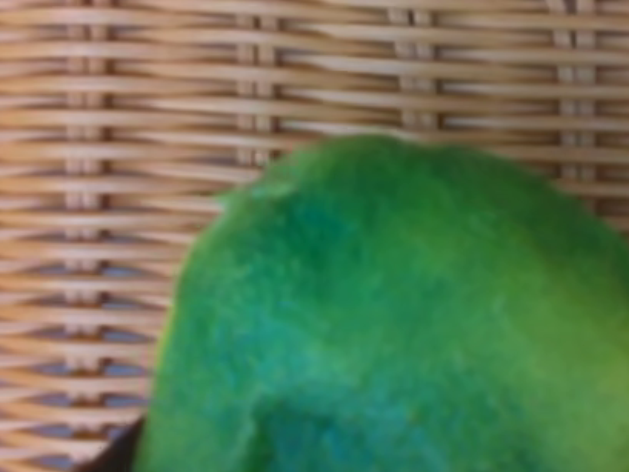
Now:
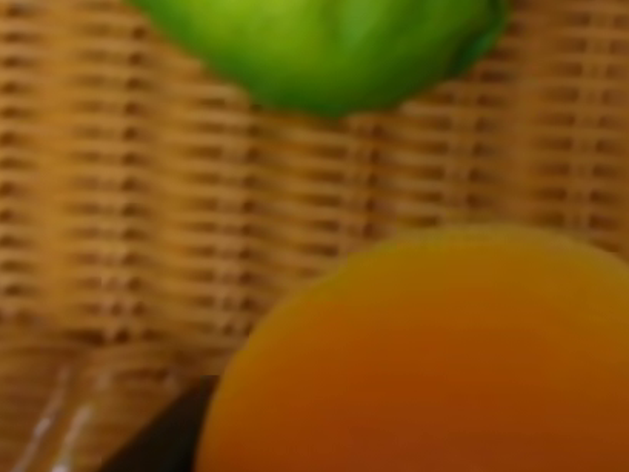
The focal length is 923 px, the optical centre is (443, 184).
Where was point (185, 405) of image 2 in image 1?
on the gripper
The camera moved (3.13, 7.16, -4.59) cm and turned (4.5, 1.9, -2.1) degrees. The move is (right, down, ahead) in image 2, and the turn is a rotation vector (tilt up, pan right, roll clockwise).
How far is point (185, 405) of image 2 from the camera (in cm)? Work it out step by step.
Match in image 1: it moves with the camera, so can't triangulate
Estimated depth ≈ 11.6 cm
